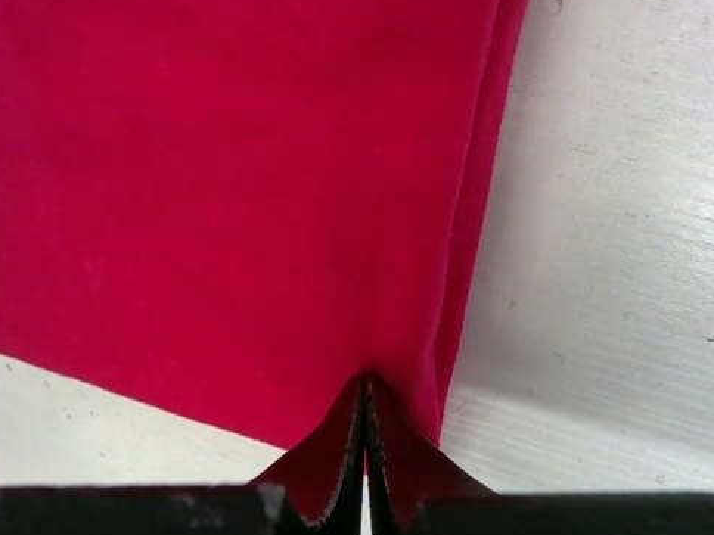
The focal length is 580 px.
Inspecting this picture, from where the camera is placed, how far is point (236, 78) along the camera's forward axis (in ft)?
0.430

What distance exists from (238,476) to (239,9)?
0.513ft

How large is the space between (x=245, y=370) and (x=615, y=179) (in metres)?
0.107

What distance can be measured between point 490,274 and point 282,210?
52 mm

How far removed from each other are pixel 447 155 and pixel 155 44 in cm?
7.1

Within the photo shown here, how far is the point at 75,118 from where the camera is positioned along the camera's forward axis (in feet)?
0.497

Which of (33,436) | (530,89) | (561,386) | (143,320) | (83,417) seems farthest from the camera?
(33,436)

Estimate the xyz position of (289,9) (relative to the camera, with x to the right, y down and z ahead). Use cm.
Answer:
(-1.4, -5.2, 12.1)

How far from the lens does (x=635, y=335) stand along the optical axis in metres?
0.132

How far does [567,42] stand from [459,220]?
0.131 ft

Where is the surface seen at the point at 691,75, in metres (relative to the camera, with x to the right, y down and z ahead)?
(0.062, -0.035, 0.107)

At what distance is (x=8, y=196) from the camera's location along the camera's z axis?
169 millimetres

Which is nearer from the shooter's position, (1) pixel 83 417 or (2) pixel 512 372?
(2) pixel 512 372

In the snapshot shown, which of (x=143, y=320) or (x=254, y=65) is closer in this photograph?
(x=254, y=65)

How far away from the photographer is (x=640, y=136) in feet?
0.374

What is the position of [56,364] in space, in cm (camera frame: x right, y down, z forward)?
(-10.1, 3.3, 19.5)

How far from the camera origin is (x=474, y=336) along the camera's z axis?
0.484ft

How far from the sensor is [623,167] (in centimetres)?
11.8

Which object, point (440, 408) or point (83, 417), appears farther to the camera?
point (83, 417)

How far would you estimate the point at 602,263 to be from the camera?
0.128 meters

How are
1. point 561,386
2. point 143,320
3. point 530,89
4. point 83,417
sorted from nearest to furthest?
point 530,89 → point 561,386 → point 143,320 → point 83,417

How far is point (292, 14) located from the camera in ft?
0.397

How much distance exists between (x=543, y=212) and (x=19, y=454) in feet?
0.834
